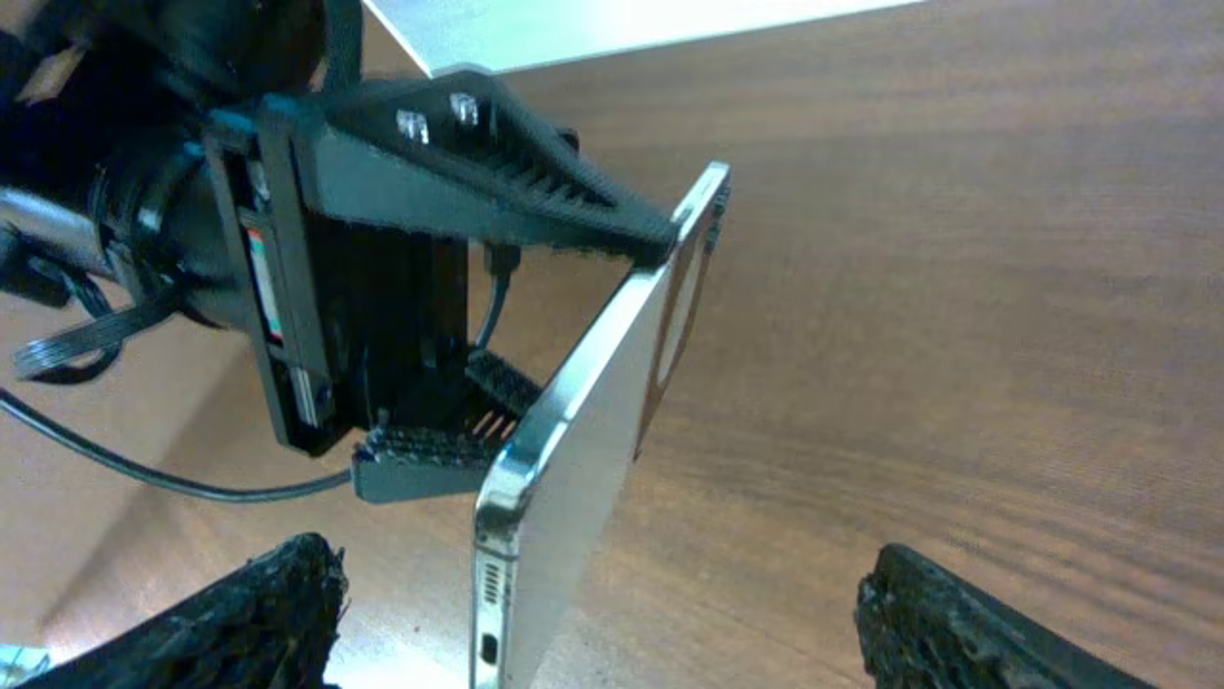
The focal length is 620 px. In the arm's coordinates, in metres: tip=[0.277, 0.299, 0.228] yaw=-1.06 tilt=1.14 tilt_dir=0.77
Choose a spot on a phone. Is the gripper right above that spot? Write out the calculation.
Phone: at (555, 479)
Where the gripper would land: (605, 571)
Offset right in the image ≈ -0.004 m
Offset up in the image ≈ 0.013 m
Image right, in the arm's axes = (cos(yaw), sin(yaw)) = (cos(-1.06), sin(-1.06)) = (0.489, -0.872)
Image up, in the arm's axes = (-sin(yaw), cos(yaw)) = (0.872, 0.489)
Move = offset right × image right + offset up × image up = -0.004 × (0.489, -0.872) + 0.013 × (0.872, 0.489) = (0.009, 0.010) m
Goal = tip + move = (0.277, 0.299) + (0.009, 0.010) = (0.286, 0.309) m
Length of the move = √(0.009² + 0.010²) = 0.013 m
Lined up (within 0.02 m)? 0.013 < 0.02, so yes
